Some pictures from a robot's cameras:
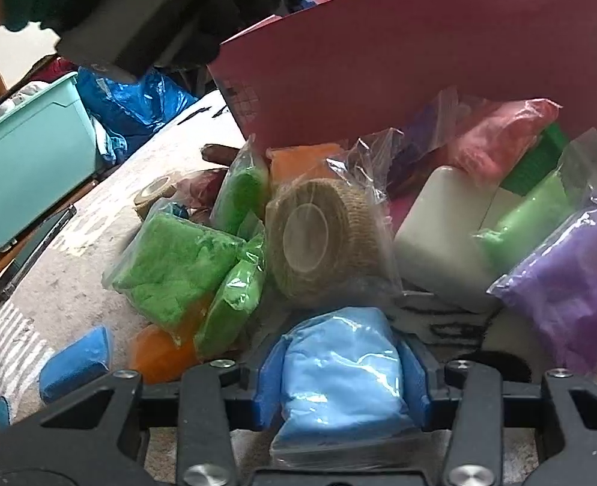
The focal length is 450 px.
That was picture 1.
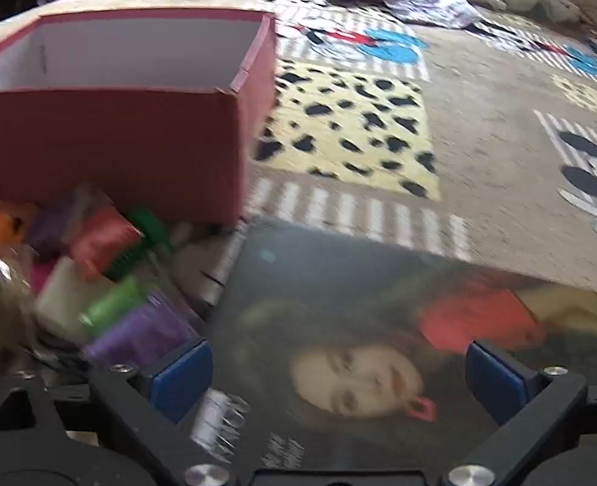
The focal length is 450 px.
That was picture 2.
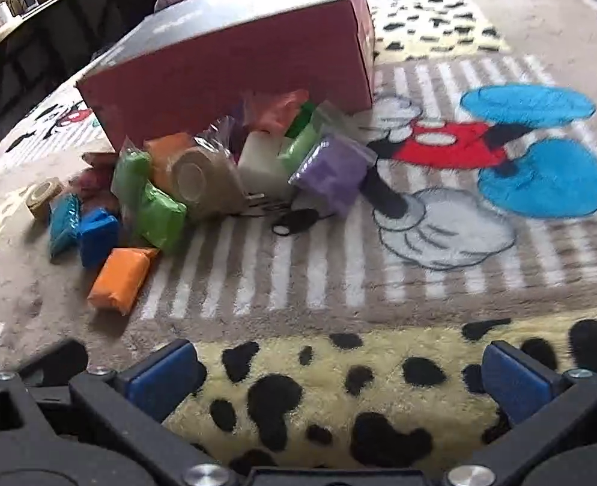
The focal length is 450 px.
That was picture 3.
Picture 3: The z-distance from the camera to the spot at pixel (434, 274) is 248 mm.
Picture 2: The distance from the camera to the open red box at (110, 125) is 263 mm.
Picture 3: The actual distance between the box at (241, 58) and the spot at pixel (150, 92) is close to 96 mm.
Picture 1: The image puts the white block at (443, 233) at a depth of 150 mm.
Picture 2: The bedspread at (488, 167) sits 429 mm from the camera.
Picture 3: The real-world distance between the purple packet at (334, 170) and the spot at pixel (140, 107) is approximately 220 mm.
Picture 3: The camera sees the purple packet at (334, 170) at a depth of 303 mm.
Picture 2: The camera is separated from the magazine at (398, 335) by 237 mm.
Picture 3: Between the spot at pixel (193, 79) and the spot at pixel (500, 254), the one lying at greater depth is the spot at pixel (193, 79).
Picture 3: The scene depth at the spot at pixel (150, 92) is 390 mm.
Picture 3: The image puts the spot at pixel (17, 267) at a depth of 381 mm.
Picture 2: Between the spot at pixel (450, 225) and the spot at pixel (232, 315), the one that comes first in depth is the spot at pixel (232, 315).
